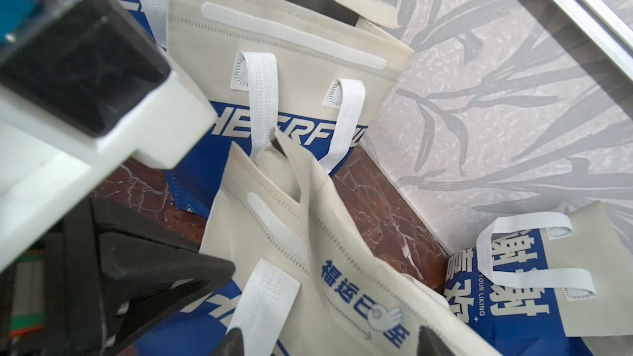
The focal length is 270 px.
> How much approach distance remains between the fingertips and the white strap near (344, 98)?
Close to 18.2 centimeters.
> right of the claw: the takeout bag near (564, 332)? Yes or no?
Yes
> How far do I need to slide sideways to line up with the white strap near (344, 98)?
That's 1.1 centimeters to the right.
